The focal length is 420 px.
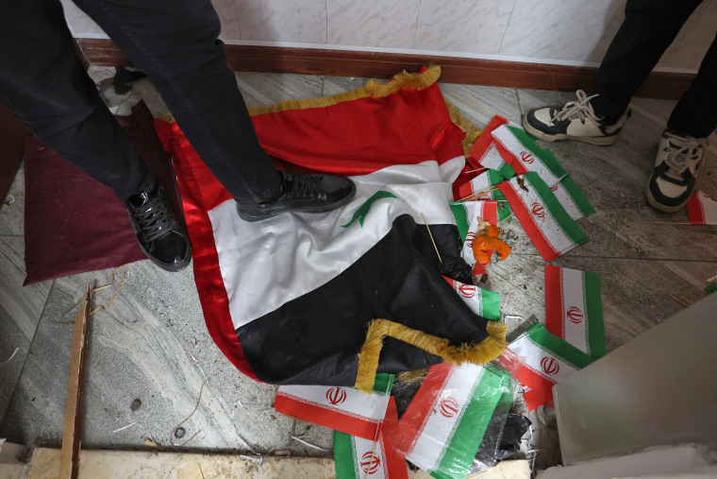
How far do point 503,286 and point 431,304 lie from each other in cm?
24

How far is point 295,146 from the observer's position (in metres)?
1.22

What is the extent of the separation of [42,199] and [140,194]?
388 millimetres

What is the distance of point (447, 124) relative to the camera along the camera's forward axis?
129 cm

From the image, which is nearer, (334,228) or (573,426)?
(573,426)

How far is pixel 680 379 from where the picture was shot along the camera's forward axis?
21.7 inches

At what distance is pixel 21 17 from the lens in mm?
616

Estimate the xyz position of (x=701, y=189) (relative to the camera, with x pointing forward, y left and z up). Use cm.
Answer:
(126, -103, 15)

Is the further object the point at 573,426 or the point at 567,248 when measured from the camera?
the point at 567,248

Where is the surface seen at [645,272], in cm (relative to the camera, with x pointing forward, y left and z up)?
(113, -78, -9)

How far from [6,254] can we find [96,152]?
1.77 ft

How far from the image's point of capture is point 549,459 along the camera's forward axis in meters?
0.90

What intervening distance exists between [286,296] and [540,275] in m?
0.67

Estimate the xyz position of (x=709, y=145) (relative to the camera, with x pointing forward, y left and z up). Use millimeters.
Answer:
(1340, -1124, 302)

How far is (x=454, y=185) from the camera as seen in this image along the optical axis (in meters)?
1.23

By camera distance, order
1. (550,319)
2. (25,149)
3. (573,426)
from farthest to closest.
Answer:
1. (25,149)
2. (550,319)
3. (573,426)

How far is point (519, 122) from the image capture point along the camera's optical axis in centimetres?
139

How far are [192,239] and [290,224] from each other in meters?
0.27

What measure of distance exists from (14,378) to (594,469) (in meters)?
1.21

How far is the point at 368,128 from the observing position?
127cm

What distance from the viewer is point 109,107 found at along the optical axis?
53.0 inches

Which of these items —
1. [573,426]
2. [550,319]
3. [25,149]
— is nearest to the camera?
[573,426]

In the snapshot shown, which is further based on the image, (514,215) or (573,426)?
(514,215)
